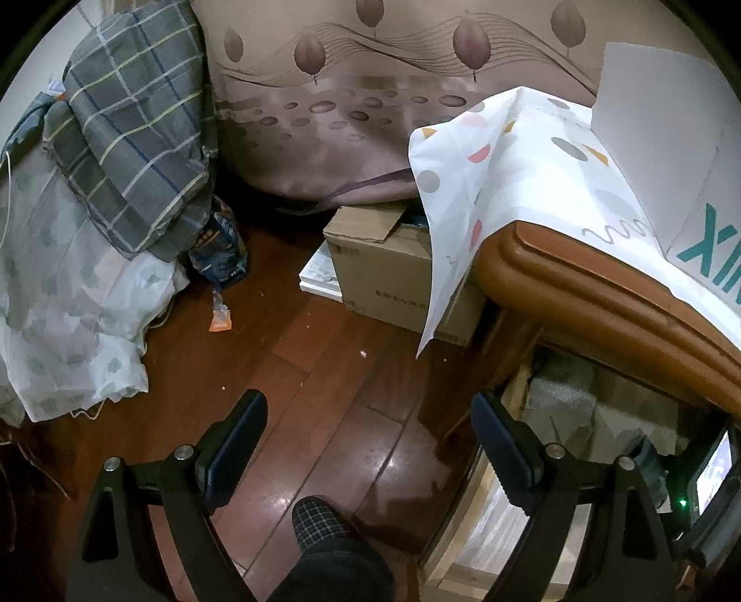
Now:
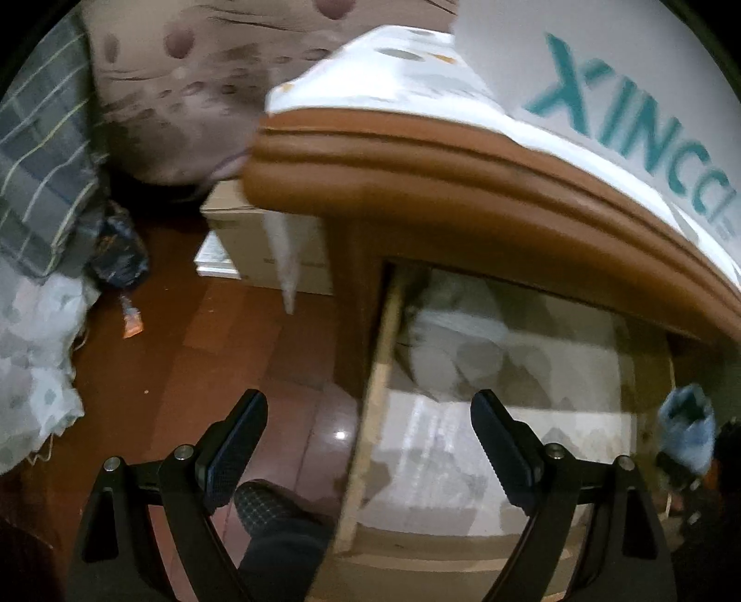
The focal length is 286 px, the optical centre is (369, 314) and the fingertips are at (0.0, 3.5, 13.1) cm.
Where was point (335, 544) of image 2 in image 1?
[433, 572]
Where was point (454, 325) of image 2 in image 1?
[562, 396]
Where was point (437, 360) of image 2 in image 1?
[542, 424]
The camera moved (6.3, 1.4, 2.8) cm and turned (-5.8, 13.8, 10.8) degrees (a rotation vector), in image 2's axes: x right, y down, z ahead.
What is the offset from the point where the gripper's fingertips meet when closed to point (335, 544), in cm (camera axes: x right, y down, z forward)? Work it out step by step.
Match in image 1: (433, 572)
Lens distortion: too large to triangulate
Depth by eye: about 14.1 cm
Right of the camera: about -2.2 cm
Down from the camera: about 15.0 cm
From the fingertips = (right, down, depth) - fingertips = (-2.2, 15.0, 14.1) - (0.0, 3.5, 13.1) = (-2.2, 11.5, 1.0) cm
Is that point where the fingertips would close? no
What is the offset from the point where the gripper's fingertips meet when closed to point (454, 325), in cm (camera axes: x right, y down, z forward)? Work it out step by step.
Match in image 1: (562, 396)
Lens distortion: too large to triangulate
Depth by eye: about 23.5 cm
Right of the camera = (x - centre x) * depth / focal length = (454 - 369) * 23.5 / 286 = 7.0 cm
Down from the camera = (y - centre y) * depth / focal length = (325 - 314) * 23.5 / 286 = 0.9 cm
From the fingertips = (right, down, depth) - fingertips = (7.0, 0.9, 23.5) - (0.0, 3.5, 13.1) = (7.0, -2.6, 10.4) cm
Is that point where the fingertips would close? no
